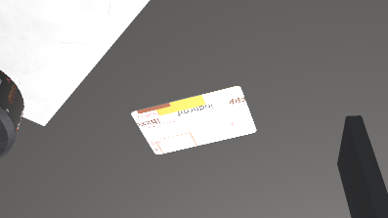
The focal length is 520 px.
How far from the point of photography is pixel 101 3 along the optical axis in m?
0.323

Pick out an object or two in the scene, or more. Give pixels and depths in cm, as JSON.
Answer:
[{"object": "card", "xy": [196, 120], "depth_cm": 40.2}]

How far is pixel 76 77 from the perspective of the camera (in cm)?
36.8

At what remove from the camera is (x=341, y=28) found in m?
0.342

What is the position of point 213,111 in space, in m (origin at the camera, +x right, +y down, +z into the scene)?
(0.015, 0.001, 0.395)

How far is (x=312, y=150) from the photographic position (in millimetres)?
432

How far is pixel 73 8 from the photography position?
0.326m

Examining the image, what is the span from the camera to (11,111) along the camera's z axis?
13.93 inches

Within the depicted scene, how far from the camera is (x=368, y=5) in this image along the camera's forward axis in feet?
1.077

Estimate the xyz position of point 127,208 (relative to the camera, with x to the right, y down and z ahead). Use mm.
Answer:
(-61, 92, 487)

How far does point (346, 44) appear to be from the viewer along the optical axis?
0.351 m

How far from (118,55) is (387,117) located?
21.4 cm
